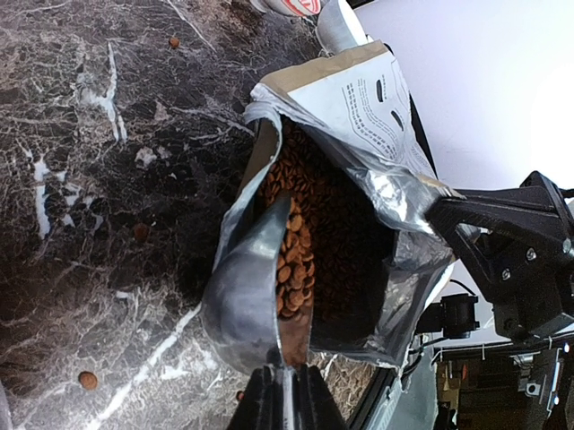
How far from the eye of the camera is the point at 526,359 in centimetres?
60.3

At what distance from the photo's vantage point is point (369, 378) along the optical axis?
1.226ft

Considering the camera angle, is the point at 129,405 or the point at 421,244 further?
the point at 421,244

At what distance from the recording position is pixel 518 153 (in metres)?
0.565

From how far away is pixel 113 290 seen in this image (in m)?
0.142

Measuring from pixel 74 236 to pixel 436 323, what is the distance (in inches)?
23.86

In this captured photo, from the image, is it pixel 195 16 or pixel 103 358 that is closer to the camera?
pixel 103 358

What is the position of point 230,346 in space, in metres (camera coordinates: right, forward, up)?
(-0.017, 0.099, -0.045)

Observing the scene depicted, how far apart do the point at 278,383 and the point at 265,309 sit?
0.082ft

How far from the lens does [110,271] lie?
14.4cm

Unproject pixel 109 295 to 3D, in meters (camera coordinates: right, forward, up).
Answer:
(-0.088, 0.140, -0.041)

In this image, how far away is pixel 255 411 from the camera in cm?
6.6

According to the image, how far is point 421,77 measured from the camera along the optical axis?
2.151 feet

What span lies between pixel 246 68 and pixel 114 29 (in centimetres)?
14.1

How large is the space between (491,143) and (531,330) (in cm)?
64.0

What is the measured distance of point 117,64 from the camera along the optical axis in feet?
0.534

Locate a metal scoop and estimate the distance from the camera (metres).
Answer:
[242,288], 0.101 metres

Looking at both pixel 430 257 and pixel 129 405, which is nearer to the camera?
pixel 129 405
